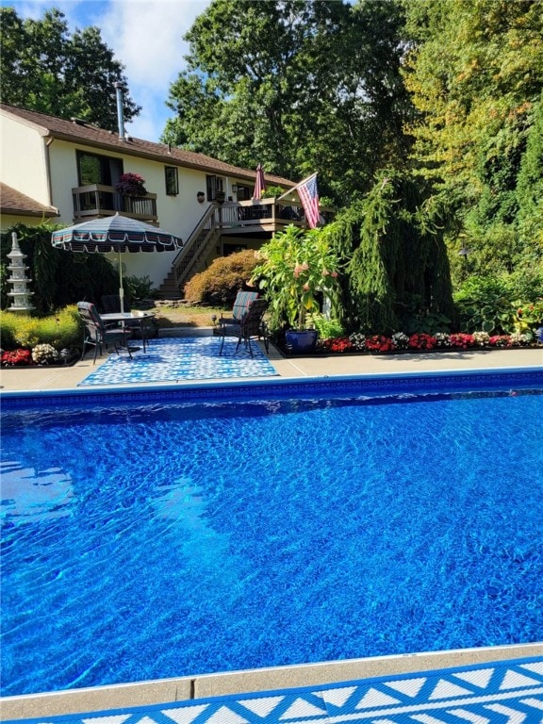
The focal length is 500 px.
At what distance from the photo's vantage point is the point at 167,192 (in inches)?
888

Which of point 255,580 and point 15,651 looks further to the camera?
point 255,580

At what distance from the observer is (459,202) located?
23.4 metres

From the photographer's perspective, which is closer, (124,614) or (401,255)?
(124,614)

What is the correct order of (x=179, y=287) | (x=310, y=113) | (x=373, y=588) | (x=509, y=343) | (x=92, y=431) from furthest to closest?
1. (x=310, y=113)
2. (x=179, y=287)
3. (x=509, y=343)
4. (x=92, y=431)
5. (x=373, y=588)

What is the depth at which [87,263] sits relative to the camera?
46.2ft

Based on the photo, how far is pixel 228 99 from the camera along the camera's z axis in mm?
30750

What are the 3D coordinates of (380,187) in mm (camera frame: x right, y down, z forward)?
(2529, -4062, 11602)

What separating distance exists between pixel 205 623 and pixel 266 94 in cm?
3002

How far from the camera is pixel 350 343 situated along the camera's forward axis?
436 inches

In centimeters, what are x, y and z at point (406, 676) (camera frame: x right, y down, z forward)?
(68, 157, 250)

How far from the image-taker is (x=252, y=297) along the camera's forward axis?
11.9 meters

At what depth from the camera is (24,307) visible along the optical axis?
11.9 m

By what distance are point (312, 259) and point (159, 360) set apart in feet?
12.5

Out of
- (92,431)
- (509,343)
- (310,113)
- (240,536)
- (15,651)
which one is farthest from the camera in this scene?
(310,113)

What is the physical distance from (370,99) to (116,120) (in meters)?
18.3

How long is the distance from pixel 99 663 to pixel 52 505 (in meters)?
2.32

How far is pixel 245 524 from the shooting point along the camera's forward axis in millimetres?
4605

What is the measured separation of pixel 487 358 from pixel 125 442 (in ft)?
23.9

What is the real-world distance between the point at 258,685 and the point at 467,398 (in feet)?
22.4

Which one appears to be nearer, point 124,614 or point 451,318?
point 124,614

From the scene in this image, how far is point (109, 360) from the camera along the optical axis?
34.4 feet

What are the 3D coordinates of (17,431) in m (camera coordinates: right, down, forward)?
(-3.56, 0.97, 7.00)
